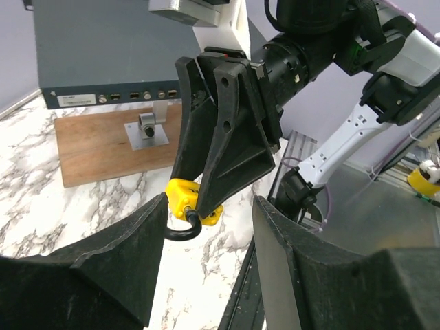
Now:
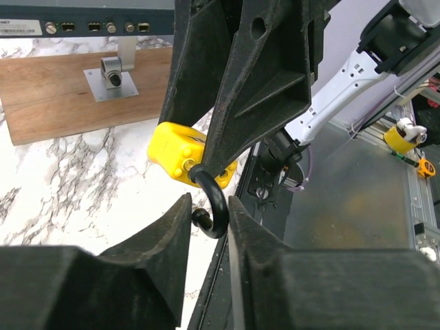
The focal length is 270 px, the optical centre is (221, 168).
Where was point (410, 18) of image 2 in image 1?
[400, 79]
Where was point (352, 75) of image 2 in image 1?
[356, 124]
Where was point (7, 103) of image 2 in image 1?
[62, 152]
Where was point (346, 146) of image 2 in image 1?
[367, 189]
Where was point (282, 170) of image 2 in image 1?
[300, 212]
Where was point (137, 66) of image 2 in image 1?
[168, 119]
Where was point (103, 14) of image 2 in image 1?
[141, 86]
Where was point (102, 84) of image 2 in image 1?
[138, 135]
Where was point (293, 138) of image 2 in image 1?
[307, 181]
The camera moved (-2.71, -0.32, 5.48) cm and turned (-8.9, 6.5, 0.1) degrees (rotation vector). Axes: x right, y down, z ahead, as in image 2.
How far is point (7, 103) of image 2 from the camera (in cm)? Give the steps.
Match in image 1: (62, 152)
Lens distortion: small
Without the rotation = (62, 152) rotated by (8.9, -6.5, -0.1) degrees = (13, 106)
Parallax in x = 13 − 7 = 6 px, too small to triangulate
Estimated depth ≈ 53.8 cm
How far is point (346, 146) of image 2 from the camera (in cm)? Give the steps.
Match in image 1: (367, 189)
Lens distortion: small
Without the rotation = (367, 189) rotated by (8.9, -6.5, -0.1) degrees = (330, 147)
Parallax in x = 330 − 346 = -16 px
Pixels from centre = 330 − 221 = 109 px
Depth = (focal length × move right − pixels from centre × move ahead) ÷ parallax = (270 × (-2.71) − 109 × 5.48) ÷ (-16) = (-731.7 − 597.32) ÷ (-16) = -1329.02 ÷ (-16) = 83.1 cm
